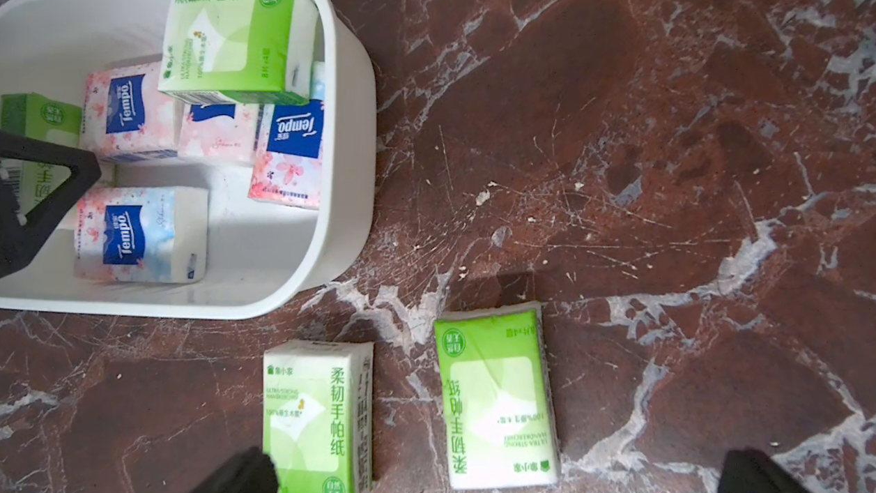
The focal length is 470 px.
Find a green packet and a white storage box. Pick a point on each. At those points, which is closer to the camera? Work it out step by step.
Green packet: at (491, 350), depth ≈ 22.0 cm
White storage box: at (63, 31), depth ≈ 28.9 cm
Compare the depths: 22.0 < 28.9
Answer: green packet
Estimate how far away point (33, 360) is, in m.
0.326
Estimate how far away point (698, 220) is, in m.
0.231
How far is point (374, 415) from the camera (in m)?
0.263
